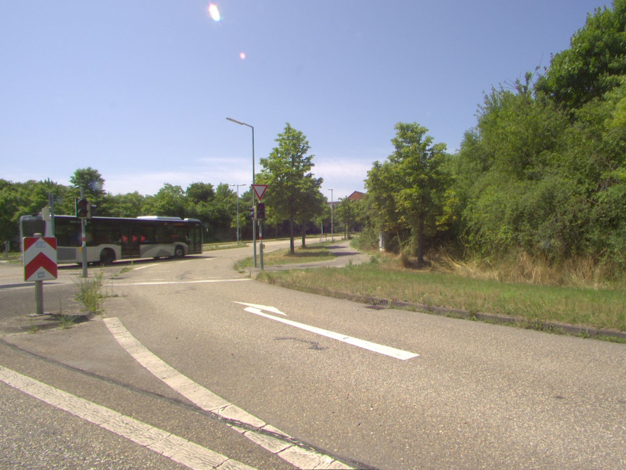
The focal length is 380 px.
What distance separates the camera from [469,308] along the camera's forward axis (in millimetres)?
7438

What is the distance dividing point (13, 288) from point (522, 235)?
1635 cm

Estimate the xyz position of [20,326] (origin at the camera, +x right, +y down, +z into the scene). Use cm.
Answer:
(-488, 147, 668)

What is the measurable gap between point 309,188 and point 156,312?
65.7 ft

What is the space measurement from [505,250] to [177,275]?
536 inches

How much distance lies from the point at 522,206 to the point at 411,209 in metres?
4.67

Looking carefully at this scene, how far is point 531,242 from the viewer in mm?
13436

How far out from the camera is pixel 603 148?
11.9 metres

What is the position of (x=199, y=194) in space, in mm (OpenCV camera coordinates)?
(-22872, -7831, 79247)

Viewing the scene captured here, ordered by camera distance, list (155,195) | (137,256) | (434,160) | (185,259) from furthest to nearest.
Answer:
(155,195)
(185,259)
(137,256)
(434,160)

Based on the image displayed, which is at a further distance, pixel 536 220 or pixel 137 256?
pixel 137 256

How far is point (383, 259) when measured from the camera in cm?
2021

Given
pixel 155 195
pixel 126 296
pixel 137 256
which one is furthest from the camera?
pixel 155 195

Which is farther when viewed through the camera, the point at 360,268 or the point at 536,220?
the point at 360,268

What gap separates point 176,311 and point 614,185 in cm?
1335

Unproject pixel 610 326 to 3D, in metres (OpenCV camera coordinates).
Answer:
(4.65, 1.37, 5.73)

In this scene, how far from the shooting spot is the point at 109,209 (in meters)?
54.5

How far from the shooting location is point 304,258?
25.5 m

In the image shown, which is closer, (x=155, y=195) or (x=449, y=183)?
(x=449, y=183)

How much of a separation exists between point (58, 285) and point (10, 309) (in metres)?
5.50

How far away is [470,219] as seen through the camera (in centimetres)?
1604

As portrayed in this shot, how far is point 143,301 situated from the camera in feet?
31.4

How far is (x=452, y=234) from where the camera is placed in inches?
675
